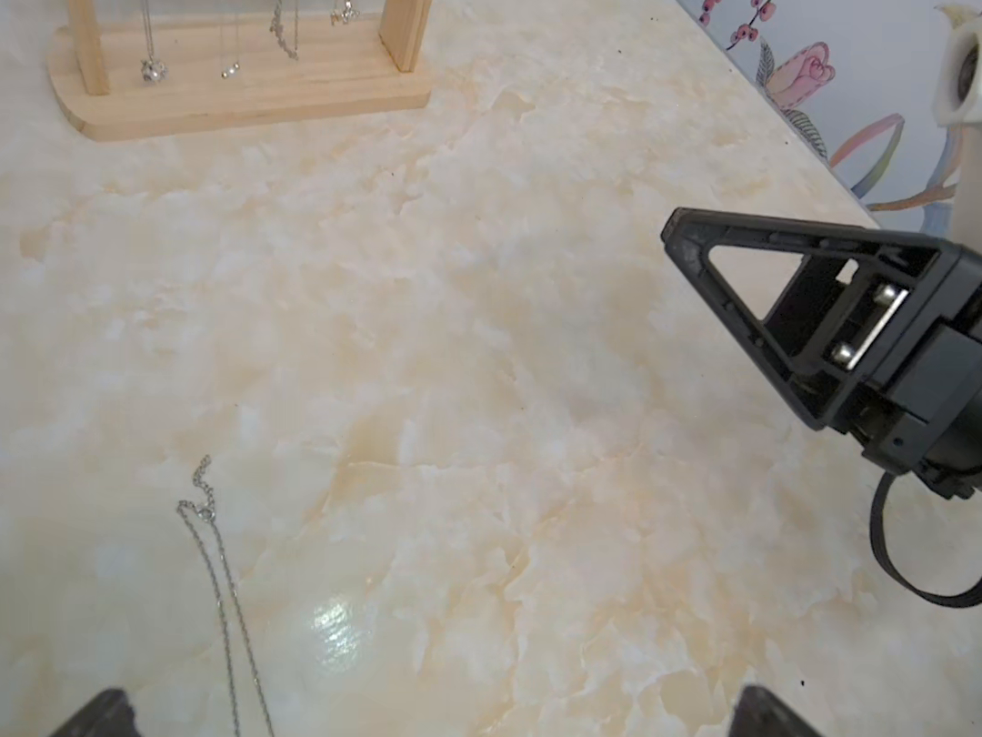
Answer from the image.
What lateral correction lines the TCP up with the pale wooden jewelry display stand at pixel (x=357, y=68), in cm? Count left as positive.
5.7
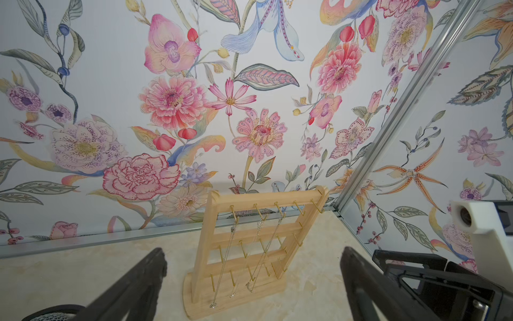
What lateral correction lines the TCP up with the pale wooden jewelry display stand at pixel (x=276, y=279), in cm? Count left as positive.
-5.8
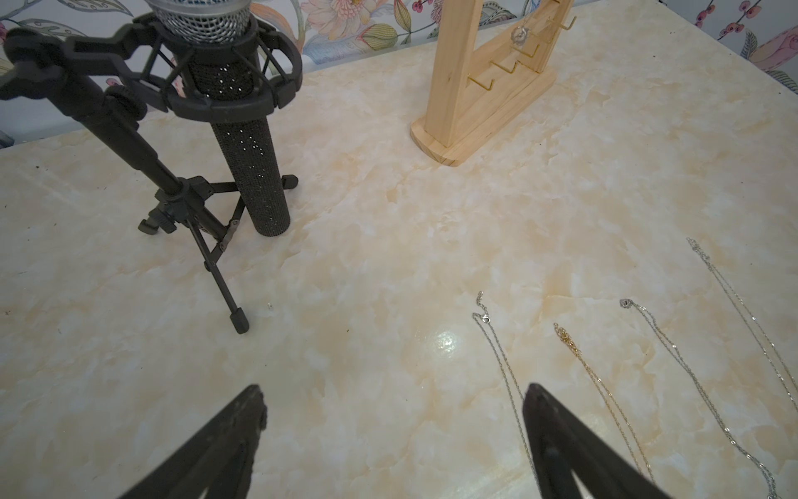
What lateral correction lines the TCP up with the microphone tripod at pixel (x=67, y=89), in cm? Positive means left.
17.0
